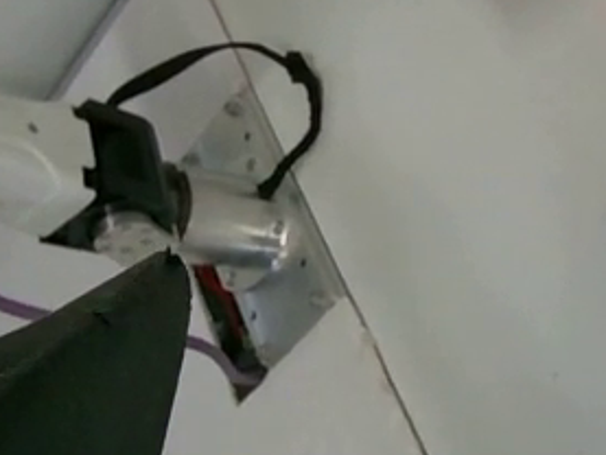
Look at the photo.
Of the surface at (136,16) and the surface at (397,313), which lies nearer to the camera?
the surface at (397,313)

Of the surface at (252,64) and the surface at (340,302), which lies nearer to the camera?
the surface at (340,302)

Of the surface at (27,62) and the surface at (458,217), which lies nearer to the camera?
the surface at (458,217)

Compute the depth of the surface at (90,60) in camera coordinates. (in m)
I'd say 0.860 metres.

